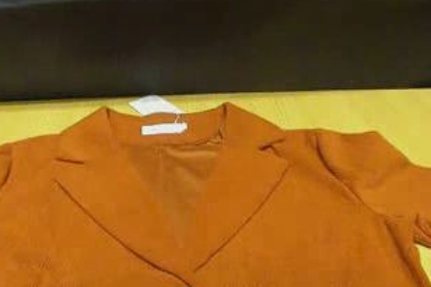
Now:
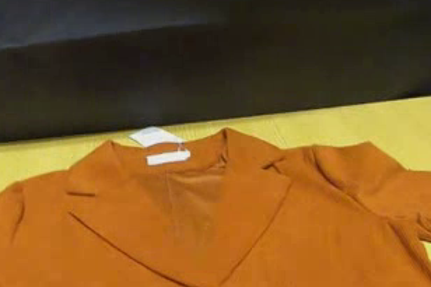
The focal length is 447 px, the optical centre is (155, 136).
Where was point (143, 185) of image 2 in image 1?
[133, 156]
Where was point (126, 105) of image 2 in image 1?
[126, 72]
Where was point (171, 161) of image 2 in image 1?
[166, 133]
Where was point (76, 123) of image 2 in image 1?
[74, 87]
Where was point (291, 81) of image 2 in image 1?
[301, 60]
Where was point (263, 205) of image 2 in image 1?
[253, 187]
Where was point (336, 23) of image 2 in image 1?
[353, 2]
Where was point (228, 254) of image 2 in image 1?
[208, 237]
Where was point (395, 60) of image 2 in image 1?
[413, 47]
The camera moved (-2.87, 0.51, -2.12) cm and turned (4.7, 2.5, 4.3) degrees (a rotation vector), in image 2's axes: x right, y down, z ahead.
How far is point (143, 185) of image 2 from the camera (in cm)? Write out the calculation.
Match in image 1: (133, 156)
Lens distortion: too large to triangulate
Depth by eye ~ 51.3 cm
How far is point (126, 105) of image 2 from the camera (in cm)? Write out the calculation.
Match in image 1: (126, 72)
Lens distortion: too large to triangulate
Depth by eye ~ 61.1 cm
